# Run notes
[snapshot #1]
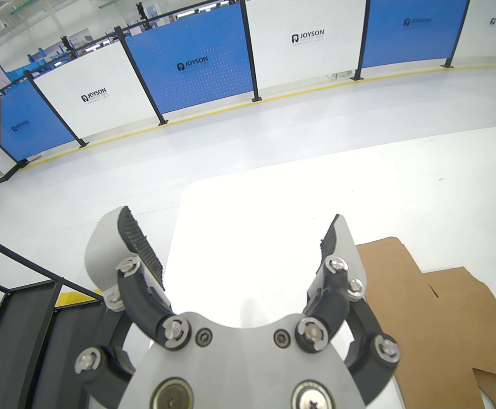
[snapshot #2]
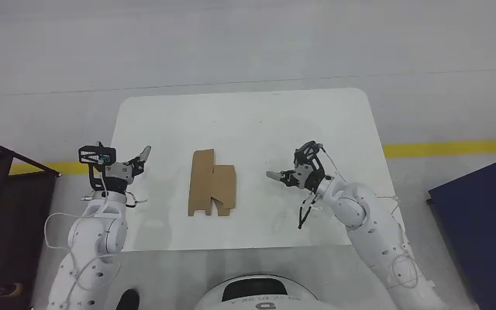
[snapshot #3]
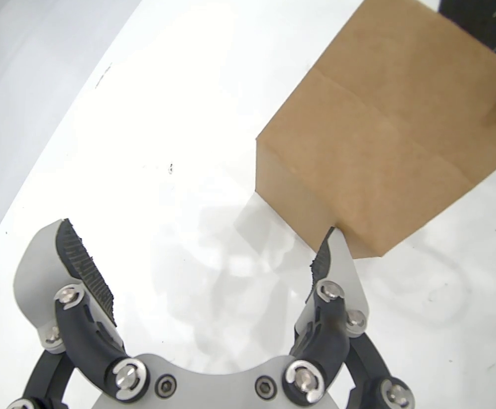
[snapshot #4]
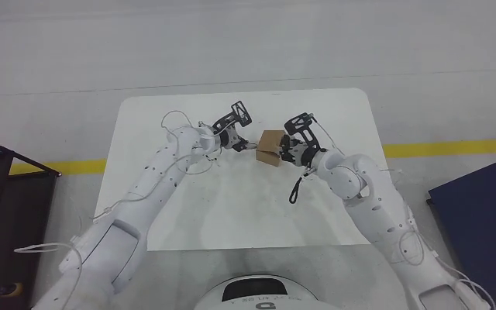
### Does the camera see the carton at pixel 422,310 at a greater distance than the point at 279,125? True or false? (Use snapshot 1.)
false

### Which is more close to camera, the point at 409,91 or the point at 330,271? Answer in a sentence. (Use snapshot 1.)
Of the point at 409,91 and the point at 330,271, the one in front from the camera's view is the point at 330,271.

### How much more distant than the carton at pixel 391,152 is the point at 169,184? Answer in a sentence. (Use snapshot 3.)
The extra depth of the point at 169,184 over the carton at pixel 391,152 is 0.10m.

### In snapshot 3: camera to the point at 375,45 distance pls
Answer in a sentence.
By my estimate, the point at 375,45 is 0.11m from the camera.

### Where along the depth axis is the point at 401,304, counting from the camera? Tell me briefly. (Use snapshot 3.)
The point at 401,304 sits 0.18m from the camera.

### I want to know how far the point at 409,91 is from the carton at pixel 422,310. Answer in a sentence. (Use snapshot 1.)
From the point at 409,91 to the carton at pixel 422,310 it is 2.96m.

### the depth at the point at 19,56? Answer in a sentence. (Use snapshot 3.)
The image puts the point at 19,56 at a depth of 1.22m.

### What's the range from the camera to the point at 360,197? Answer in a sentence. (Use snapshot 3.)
The range from the camera to the point at 360,197 is 0.11m.

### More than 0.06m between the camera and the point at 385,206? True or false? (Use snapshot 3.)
true

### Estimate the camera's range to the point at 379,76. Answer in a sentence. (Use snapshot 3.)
Along the camera's viewing axis, the point at 379,76 is 0.11m out.

